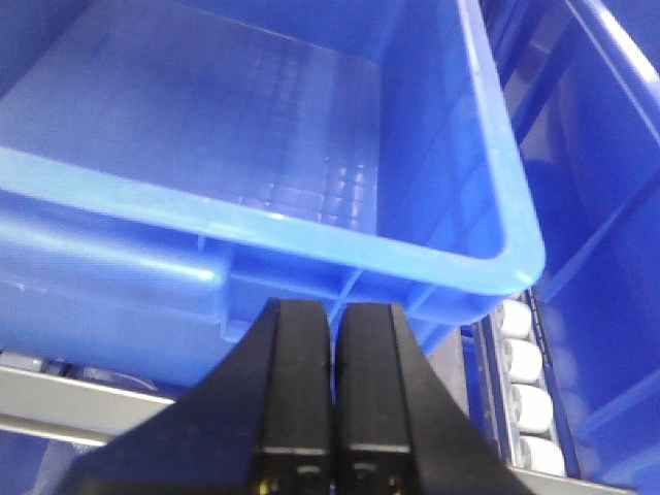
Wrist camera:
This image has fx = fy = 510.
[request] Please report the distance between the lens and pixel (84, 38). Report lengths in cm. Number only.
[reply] 47.4
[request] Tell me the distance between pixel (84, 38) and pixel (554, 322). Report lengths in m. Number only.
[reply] 0.471
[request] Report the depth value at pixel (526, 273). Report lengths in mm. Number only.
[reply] 186
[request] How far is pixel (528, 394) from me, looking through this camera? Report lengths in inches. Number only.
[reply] 14.2
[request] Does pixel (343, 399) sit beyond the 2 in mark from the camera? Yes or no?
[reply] Yes.
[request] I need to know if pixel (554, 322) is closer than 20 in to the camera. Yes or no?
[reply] Yes.
